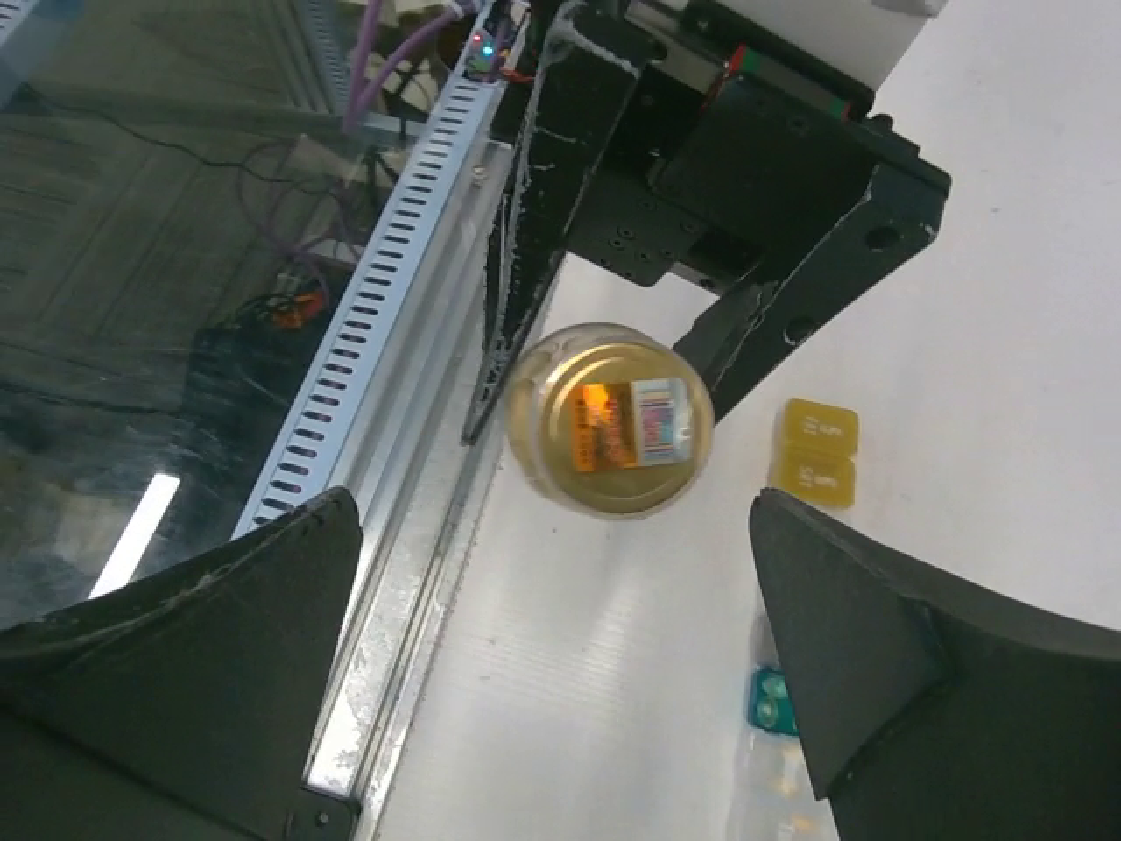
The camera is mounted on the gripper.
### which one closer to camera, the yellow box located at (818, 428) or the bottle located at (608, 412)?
The bottle is closest.

